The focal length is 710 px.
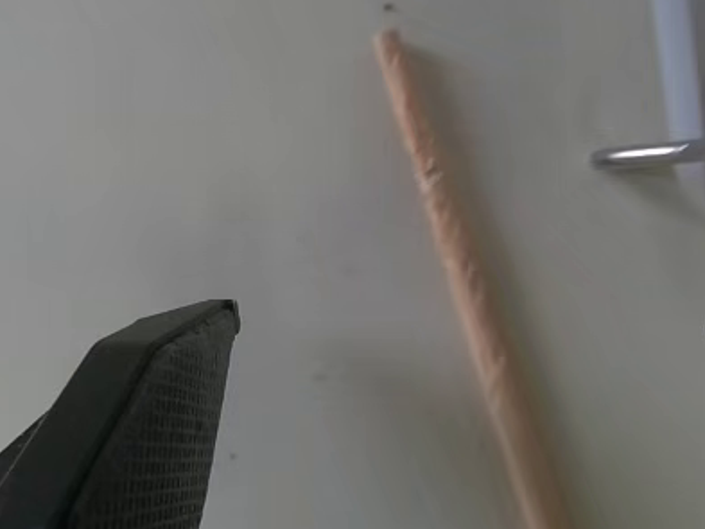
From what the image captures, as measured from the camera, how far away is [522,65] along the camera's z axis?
125mm

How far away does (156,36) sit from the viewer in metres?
0.12

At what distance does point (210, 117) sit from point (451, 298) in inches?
2.03

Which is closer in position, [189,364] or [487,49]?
[189,364]

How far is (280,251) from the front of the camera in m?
0.12

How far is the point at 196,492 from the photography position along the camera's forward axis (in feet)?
0.28

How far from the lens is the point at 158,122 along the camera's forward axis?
0.399 feet

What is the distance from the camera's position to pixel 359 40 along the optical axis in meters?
0.12

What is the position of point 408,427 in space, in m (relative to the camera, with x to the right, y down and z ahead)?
(0.010, 0.029, 0.124)

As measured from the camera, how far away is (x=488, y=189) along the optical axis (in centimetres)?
12.6

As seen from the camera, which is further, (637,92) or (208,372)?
(637,92)

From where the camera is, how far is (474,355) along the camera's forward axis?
0.411 feet

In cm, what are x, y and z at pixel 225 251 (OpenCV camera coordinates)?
(-2.1, -0.2, 12.2)

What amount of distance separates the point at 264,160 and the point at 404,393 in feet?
0.15

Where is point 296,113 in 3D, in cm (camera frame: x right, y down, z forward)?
(-0.9, -2.6, 12.3)

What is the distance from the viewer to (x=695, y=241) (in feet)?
0.41

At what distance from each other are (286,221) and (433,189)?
0.086ft

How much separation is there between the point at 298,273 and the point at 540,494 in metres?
0.06

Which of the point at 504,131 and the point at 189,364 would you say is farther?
the point at 504,131

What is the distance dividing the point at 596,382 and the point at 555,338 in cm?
1.1

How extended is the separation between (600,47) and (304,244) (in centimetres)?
6.4
